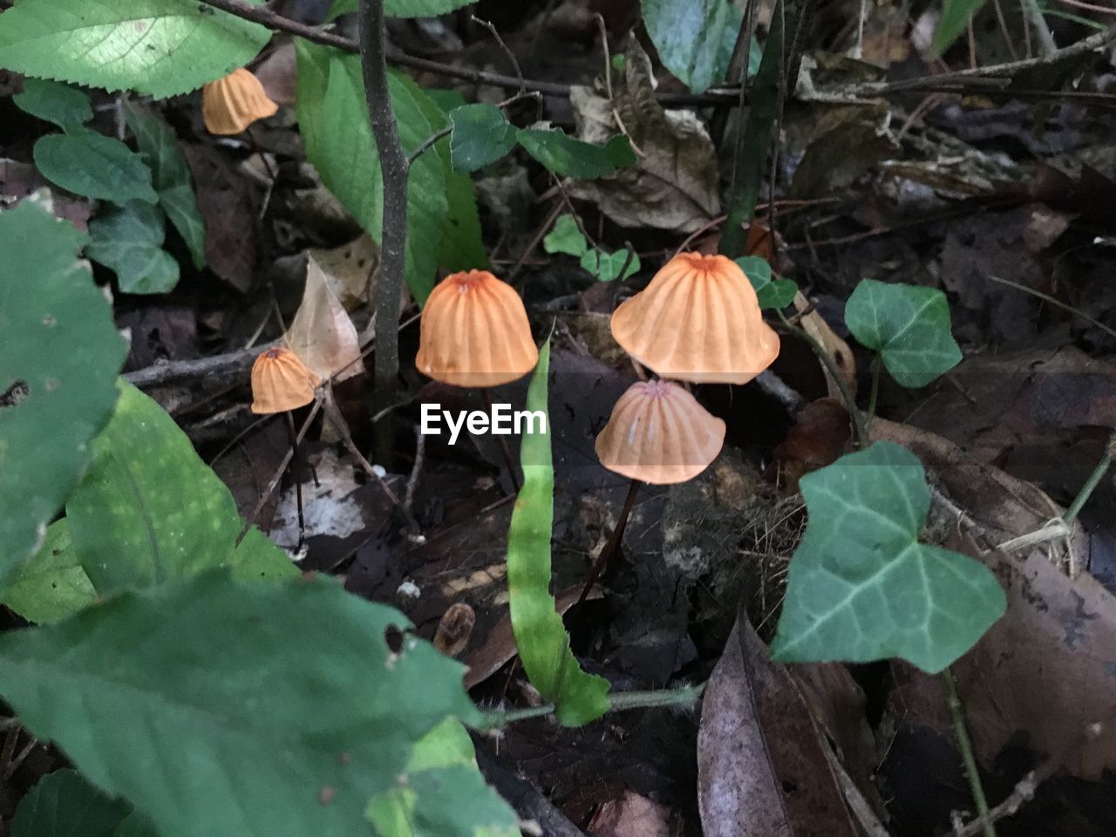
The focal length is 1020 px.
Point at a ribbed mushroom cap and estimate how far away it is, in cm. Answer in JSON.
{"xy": [697, 323], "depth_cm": 14.7}
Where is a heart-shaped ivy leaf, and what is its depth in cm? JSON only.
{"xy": [879, 572], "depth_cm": 12.1}
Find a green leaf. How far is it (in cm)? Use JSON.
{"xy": [534, 581], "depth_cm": 12.9}
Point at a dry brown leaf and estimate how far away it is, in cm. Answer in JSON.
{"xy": [323, 330], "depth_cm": 18.0}
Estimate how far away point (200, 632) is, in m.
0.102
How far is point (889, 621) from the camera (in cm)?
11.8
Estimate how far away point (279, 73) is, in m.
0.234
